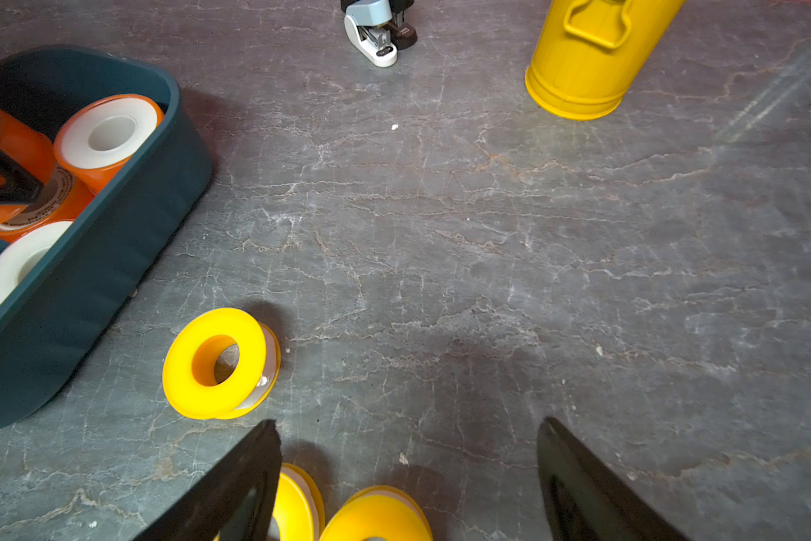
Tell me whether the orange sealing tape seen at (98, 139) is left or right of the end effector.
left
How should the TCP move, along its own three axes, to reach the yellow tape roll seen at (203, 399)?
left 0.111 m, down 0.048 m and forward 0.055 m
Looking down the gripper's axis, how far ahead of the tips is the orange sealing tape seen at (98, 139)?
approximately 0.163 m
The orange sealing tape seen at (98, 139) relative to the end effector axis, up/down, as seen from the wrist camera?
up 0.066 m
